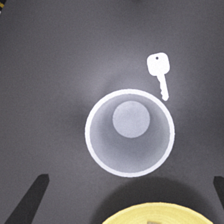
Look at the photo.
The straight-line distance between the cup at pixel 129,133 and the surface at 208,116 is 0.090 metres.
Measured in 3D, the distance from the surface at 59,208 to the key at pixel 159,70 is 0.197 metres.
Seen from the camera, the cup at pixel 129,133 lies at a depth of 0.251 metres.
Seen from the camera, the key at pixel 159,70 lies at a depth of 0.241 metres.
The surface at 132,12 sits 0.241 metres from the camera.
The vector from the surface at 213,3 to the surface at 18,141 has a length of 0.263 metres.
From the lens, the surface at 213,3 is about 0.232 metres away.
